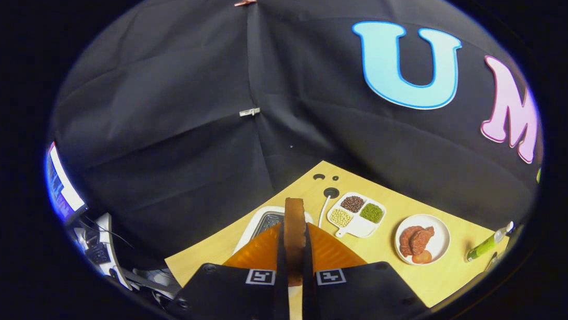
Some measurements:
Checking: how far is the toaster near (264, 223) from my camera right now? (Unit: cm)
31.8 cm.
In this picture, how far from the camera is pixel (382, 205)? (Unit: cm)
46.8 cm or so.
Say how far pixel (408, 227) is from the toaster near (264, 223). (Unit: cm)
It's about 41.9 cm.
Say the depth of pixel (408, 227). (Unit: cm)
36.8 cm, roughly.
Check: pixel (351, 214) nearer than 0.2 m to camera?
no
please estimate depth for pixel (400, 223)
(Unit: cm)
It's 40.5 cm away.
